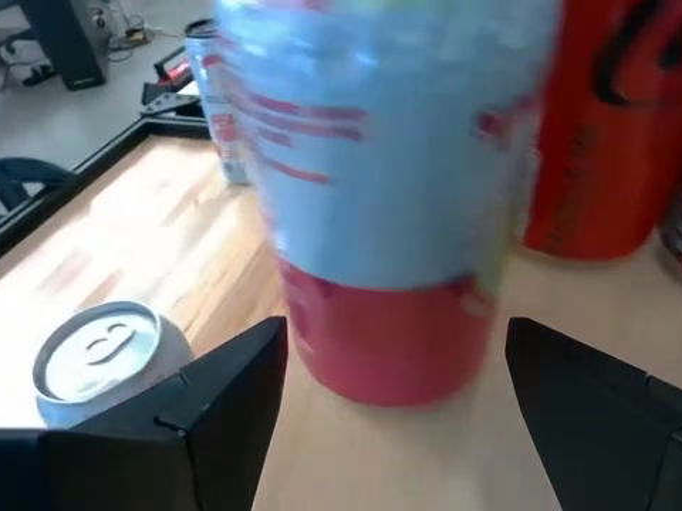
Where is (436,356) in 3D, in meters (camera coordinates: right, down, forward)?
(0.025, 0.026, 0.117)

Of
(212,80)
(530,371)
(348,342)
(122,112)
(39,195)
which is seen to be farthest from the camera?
(122,112)

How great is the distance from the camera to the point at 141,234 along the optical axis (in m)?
0.461

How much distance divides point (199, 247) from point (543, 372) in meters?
0.391

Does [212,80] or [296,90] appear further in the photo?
[212,80]

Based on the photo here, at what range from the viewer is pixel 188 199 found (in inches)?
19.73

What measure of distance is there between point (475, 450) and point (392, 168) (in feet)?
0.302

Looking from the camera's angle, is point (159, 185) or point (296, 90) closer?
point (296, 90)

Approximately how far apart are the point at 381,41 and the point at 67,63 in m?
3.811

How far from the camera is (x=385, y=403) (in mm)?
133

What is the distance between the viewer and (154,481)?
2.00 inches

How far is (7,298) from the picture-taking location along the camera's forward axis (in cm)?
41.1

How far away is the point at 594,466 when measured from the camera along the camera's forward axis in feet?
0.237

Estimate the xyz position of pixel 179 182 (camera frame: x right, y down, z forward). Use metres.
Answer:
(-0.181, -0.083, 0.527)

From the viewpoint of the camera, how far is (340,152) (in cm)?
7.5

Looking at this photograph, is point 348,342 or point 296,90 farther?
point 348,342

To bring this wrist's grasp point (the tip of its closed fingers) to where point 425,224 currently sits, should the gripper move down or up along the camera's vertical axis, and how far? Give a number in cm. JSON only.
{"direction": "up", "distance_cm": 2.6}

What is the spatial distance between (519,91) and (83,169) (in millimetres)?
566

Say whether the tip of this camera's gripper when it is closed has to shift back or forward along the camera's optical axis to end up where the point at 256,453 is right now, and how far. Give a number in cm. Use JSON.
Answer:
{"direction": "back", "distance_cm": 2.4}

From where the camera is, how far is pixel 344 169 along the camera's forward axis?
0.253 feet

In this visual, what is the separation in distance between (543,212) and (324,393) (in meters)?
0.099

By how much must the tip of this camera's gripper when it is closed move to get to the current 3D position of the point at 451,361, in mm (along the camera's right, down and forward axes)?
(15, 8, 13)

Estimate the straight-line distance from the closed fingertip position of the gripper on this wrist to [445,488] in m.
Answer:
0.046

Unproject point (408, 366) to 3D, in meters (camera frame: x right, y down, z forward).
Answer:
(0.018, 0.029, 0.118)

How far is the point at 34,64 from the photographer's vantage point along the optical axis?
11.225ft

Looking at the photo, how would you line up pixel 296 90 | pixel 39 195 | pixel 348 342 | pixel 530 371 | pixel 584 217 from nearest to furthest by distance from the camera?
pixel 296 90, pixel 530 371, pixel 348 342, pixel 584 217, pixel 39 195

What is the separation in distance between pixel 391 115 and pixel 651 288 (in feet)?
0.477
